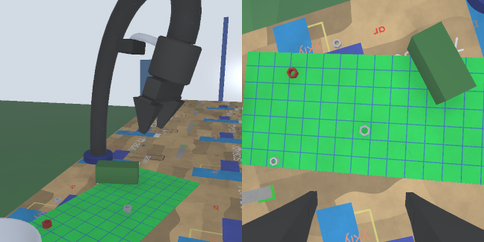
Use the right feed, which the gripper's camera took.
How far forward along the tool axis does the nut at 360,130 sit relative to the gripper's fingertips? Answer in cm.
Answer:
17.1 cm
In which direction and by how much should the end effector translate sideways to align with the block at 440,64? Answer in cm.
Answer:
Right: 11.0 cm
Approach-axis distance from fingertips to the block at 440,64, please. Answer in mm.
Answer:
158 mm
